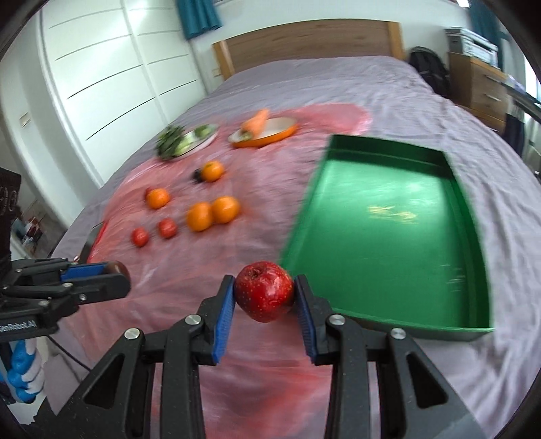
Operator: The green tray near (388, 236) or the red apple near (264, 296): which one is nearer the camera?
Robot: red apple
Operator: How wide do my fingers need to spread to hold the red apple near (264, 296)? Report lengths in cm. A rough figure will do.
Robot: 3
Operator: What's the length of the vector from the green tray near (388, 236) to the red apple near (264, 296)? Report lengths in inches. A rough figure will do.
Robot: 7
